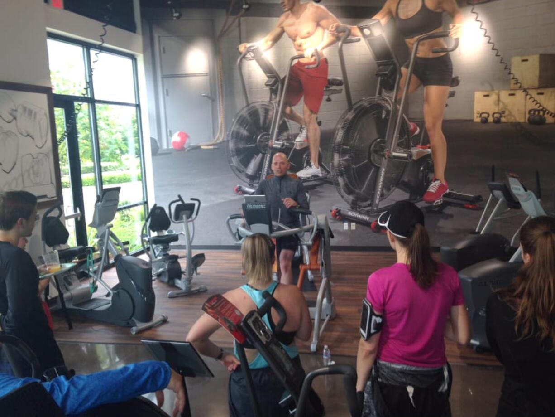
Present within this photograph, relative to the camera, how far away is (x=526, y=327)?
1495 mm

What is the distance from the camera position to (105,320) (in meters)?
4.82

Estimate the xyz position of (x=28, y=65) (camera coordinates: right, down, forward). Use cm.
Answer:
(-264, -151, 514)

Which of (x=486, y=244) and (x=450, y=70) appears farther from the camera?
(x=450, y=70)

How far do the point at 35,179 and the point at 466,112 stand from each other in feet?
18.4

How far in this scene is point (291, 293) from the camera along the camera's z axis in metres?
2.01

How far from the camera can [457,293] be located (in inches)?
72.6

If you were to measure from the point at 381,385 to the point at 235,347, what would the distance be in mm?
580

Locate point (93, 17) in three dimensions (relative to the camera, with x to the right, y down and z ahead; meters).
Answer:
(-2.47, -2.55, 6.50)

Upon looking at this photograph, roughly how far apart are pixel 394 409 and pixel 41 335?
195cm

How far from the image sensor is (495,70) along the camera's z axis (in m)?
6.72

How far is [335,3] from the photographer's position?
7.19 m

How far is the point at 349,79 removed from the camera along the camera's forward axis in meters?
7.24

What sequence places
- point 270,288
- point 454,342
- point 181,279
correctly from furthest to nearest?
point 181,279 → point 454,342 → point 270,288

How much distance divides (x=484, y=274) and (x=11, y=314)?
3171mm

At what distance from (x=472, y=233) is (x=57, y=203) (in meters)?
4.02

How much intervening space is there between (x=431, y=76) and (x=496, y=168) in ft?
5.26

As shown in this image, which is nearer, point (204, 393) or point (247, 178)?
point (204, 393)

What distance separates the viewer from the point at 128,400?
1217mm

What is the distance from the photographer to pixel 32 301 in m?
2.60

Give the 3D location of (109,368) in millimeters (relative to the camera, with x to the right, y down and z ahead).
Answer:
(-1316, 1252, 3809)

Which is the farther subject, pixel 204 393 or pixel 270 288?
pixel 204 393

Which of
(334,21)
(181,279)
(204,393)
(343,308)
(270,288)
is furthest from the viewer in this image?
(334,21)
